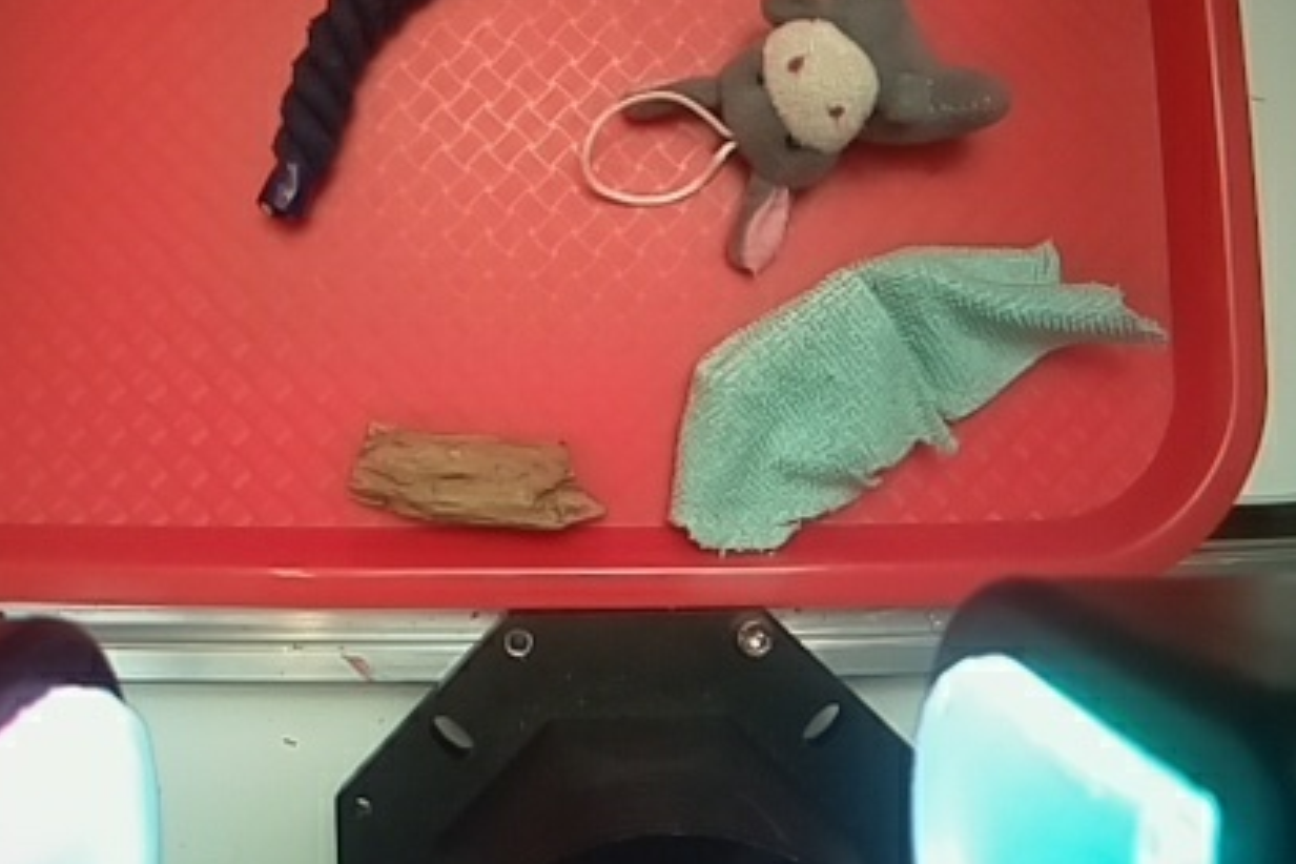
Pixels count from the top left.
width of the brown wood chunk at pixel <477, 477>? Answer: Close to 2.4 cm.
Guess the length of the brown wood chunk at pixel <477, 477>. Answer: It's 6.1 cm long.
Distance between the grey plush mouse at pixel <830, 89> and the cloth at pixel <875, 386> please Answer: They're about 7.5 cm apart.
